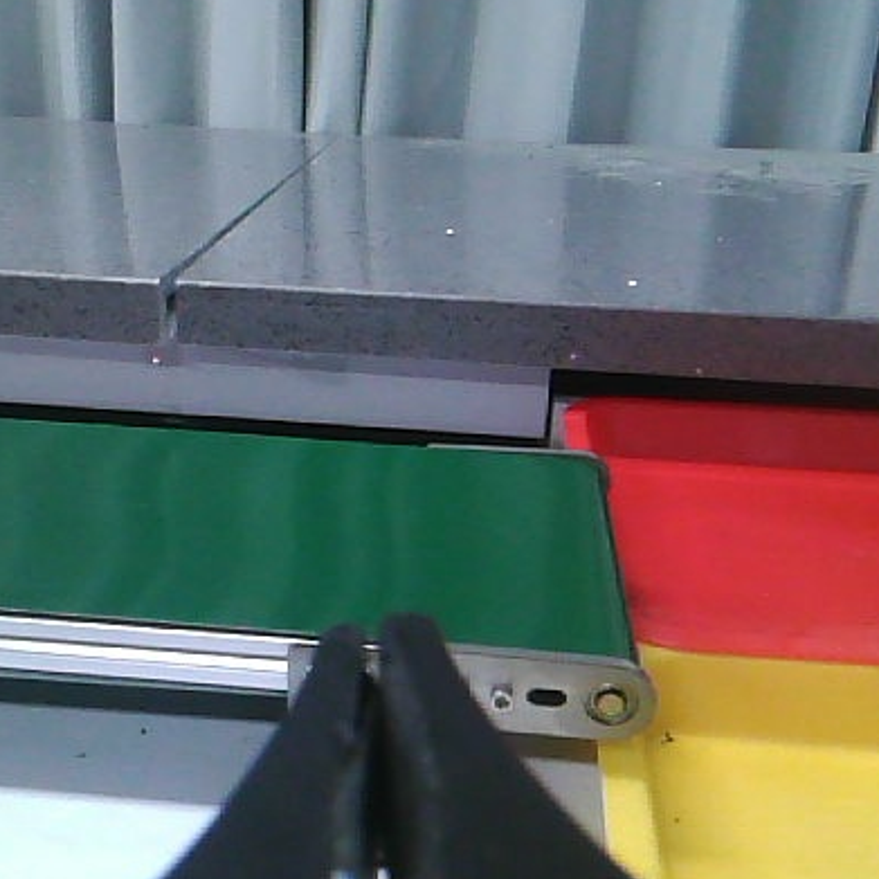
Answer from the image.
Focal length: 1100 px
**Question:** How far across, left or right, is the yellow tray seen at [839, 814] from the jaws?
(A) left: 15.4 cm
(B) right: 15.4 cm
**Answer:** (B) right: 15.4 cm

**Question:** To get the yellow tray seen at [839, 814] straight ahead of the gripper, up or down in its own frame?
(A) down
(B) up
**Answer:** (A) down

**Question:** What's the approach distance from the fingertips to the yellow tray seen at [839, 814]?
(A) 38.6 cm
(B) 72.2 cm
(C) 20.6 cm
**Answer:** (C) 20.6 cm

